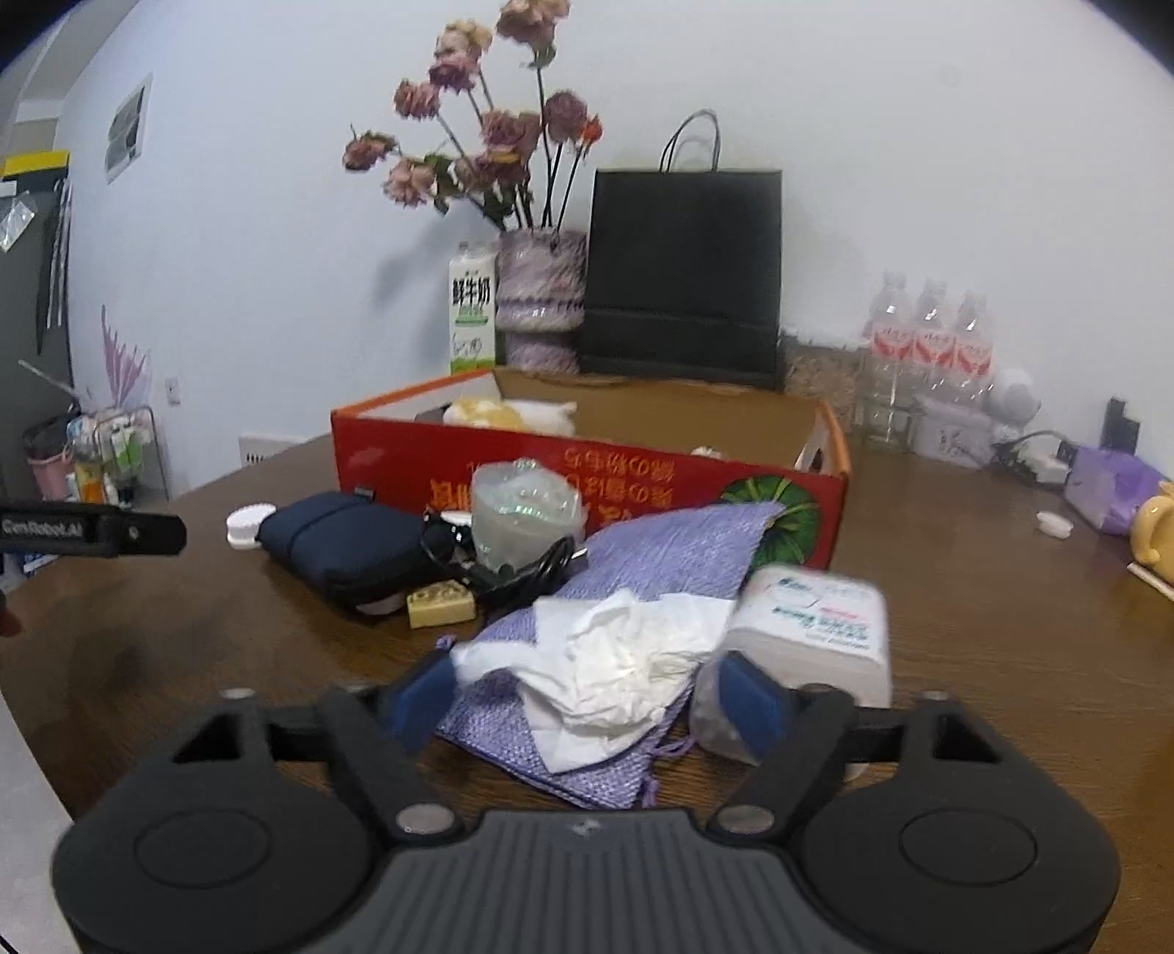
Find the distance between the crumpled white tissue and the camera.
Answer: It's 16.4 cm away.
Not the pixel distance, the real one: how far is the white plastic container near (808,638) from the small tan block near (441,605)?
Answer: About 16.4 cm, straight-line.
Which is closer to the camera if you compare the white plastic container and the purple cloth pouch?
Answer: Should be the white plastic container.
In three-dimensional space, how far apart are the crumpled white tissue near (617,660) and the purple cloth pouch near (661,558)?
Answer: About 5.6 cm.
